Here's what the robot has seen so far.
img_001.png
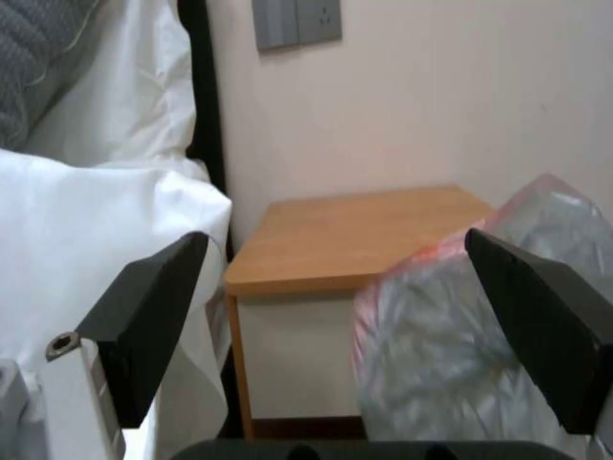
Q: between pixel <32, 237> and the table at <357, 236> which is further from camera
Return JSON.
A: {"estimate": "table at <357, 236>"}
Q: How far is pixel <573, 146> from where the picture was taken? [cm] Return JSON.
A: {"estimate_cm": 60.5}
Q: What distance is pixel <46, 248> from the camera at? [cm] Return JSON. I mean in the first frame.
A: {"estimate_cm": 10.9}
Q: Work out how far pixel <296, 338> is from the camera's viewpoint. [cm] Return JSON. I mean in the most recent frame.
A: {"estimate_cm": 37.1}
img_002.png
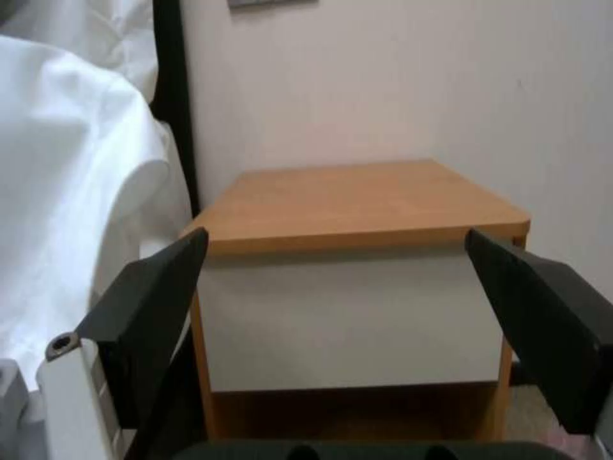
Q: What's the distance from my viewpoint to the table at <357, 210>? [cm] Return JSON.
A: {"estimate_cm": 36.5}
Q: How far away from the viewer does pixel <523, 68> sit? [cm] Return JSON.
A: {"estimate_cm": 58.1}
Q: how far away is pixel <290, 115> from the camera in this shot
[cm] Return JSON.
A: {"estimate_cm": 61.2}
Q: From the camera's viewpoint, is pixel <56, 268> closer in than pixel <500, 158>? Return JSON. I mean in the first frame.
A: {"estimate": true}
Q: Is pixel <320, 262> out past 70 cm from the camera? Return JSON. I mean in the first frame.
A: {"estimate": false}
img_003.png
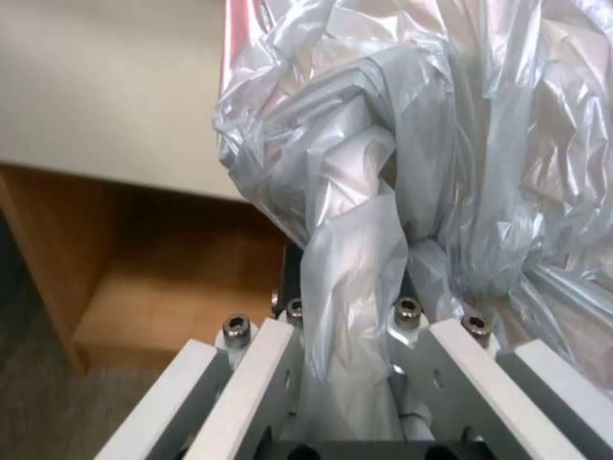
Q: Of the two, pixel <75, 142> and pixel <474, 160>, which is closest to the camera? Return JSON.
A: {"estimate": "pixel <474, 160>"}
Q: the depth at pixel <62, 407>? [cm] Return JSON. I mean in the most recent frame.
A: {"estimate_cm": 41.8}
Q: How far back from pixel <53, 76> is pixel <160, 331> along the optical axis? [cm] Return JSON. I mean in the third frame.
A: {"estimate_cm": 22.1}
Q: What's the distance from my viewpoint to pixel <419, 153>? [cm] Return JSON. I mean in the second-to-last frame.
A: {"estimate_cm": 62.1}
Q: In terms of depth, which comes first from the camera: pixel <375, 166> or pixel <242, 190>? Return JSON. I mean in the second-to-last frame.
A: {"estimate": "pixel <242, 190>"}
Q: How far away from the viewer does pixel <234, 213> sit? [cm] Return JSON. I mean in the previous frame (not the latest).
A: {"estimate_cm": 39.4}
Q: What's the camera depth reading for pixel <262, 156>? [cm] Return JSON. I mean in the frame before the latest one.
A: {"estimate_cm": 63.2}
